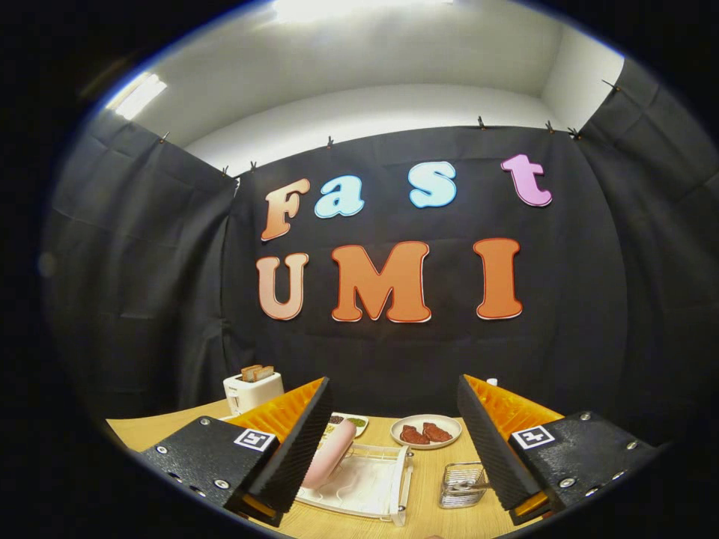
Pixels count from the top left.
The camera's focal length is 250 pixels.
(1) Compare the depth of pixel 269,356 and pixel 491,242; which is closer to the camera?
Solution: pixel 491,242
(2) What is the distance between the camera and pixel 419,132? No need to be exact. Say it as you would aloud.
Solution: ninety-three centimetres
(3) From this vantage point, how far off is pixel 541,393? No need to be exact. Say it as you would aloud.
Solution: fifty-three centimetres
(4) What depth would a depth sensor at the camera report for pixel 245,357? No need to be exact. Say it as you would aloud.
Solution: ninety-six centimetres
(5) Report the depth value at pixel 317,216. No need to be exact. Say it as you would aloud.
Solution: ninety-eight centimetres
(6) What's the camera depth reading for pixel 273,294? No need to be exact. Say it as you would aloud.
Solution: ninety-six centimetres
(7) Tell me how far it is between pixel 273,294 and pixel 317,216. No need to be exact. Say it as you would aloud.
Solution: forty centimetres
